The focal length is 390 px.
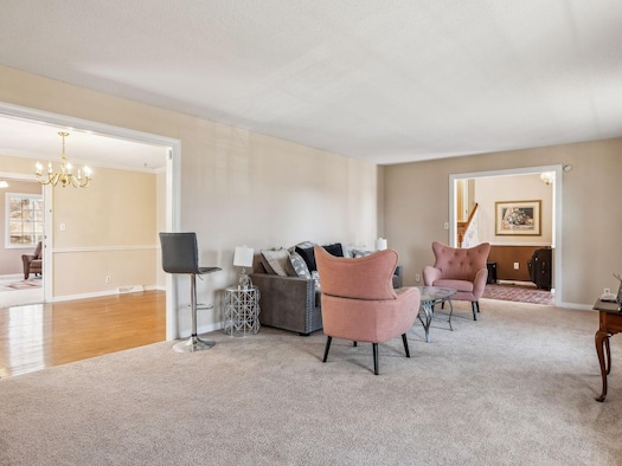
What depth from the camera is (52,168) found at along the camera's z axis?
674 centimetres

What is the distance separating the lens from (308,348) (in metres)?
3.70

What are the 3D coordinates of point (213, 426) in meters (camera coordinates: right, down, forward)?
(-0.55, 1.10, 2.23)

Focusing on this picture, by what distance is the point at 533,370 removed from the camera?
2956 mm

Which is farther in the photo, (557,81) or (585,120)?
(585,120)

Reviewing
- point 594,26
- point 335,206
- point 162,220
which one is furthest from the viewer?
point 162,220

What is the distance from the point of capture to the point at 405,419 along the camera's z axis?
7.35ft

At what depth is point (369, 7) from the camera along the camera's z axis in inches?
86.2

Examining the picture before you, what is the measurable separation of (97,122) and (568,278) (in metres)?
6.08

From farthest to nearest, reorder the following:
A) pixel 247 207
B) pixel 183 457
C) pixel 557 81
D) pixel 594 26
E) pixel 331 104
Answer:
1. pixel 247 207
2. pixel 331 104
3. pixel 557 81
4. pixel 594 26
5. pixel 183 457

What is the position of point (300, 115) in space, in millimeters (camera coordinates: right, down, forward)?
(-109, -1285, 4273)

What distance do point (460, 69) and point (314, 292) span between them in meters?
2.53

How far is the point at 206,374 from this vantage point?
3.07 metres

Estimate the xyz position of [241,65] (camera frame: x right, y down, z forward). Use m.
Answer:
(-0.53, -1.28, 3.02)

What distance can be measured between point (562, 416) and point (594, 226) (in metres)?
4.02

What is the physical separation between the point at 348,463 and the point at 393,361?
4.97 feet

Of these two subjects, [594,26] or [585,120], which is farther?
[585,120]

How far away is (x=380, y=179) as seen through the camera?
290 inches

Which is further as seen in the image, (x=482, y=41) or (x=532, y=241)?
(x=532, y=241)

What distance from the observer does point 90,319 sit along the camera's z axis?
5139mm

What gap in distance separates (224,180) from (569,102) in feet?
12.2

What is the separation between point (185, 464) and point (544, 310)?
506cm

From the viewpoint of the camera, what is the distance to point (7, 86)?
10.3 feet
